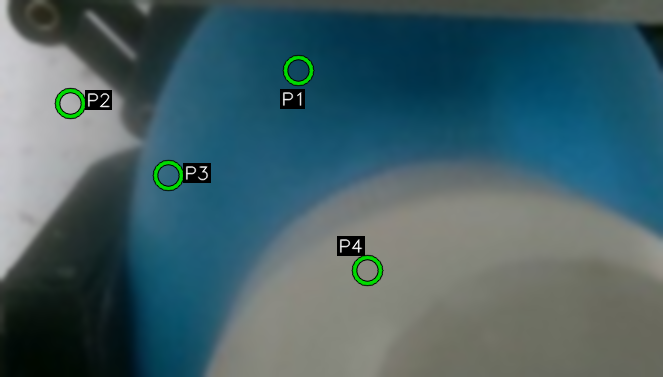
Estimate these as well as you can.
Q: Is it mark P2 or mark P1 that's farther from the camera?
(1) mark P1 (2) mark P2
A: 2
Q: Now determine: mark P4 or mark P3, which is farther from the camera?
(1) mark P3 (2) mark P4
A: 1
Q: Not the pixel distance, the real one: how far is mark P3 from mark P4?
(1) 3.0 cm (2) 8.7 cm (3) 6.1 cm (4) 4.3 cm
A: 1
